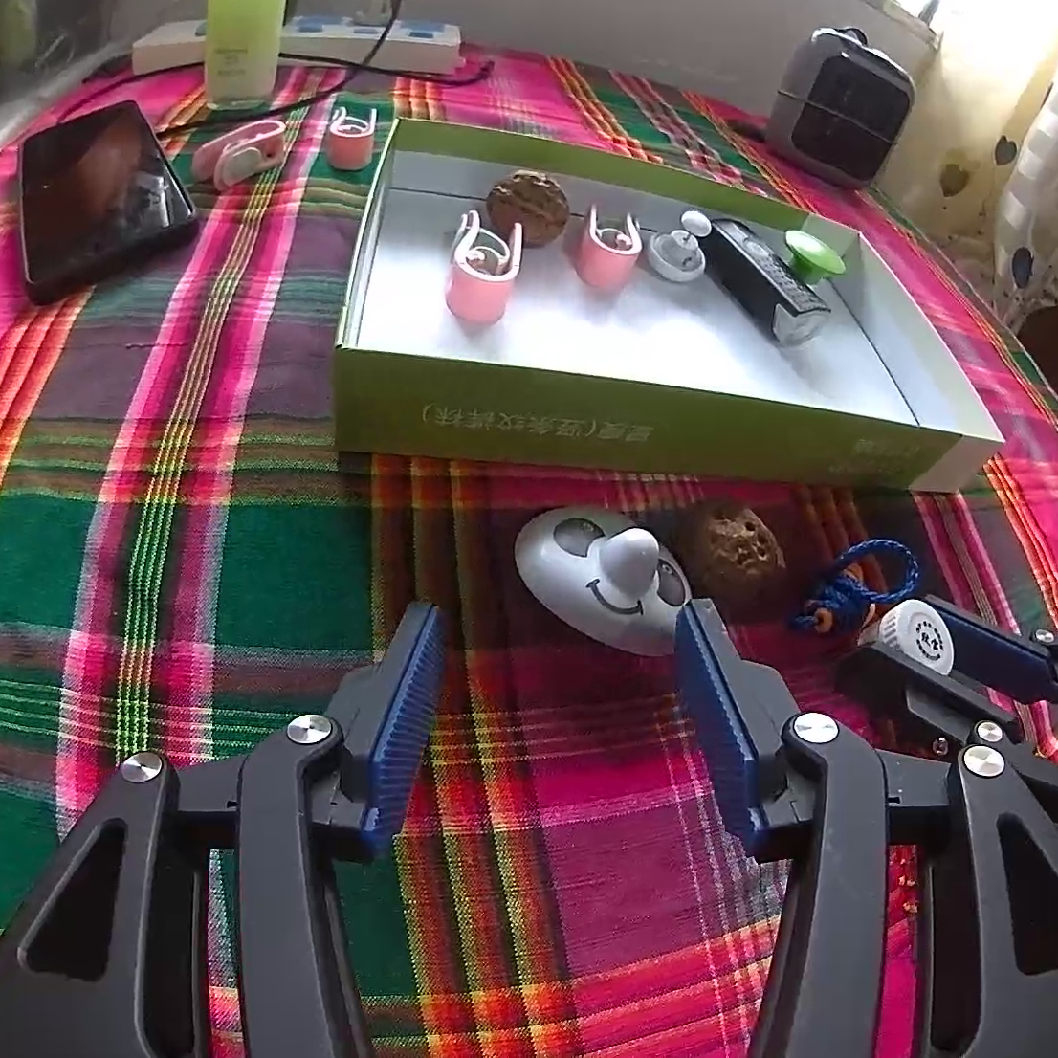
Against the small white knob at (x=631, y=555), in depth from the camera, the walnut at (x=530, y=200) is farther.
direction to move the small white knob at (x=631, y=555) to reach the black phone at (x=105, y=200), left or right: left
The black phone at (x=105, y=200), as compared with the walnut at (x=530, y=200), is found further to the left in the image.
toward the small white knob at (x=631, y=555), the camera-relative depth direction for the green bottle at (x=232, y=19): closer
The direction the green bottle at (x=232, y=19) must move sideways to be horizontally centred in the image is right.
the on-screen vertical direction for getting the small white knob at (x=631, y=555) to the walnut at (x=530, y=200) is up
